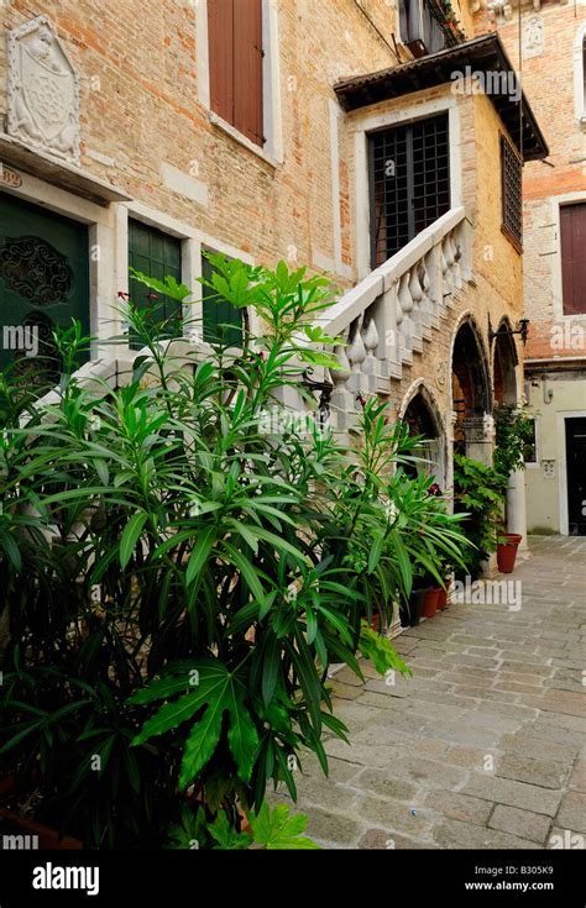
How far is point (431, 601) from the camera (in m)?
7.176
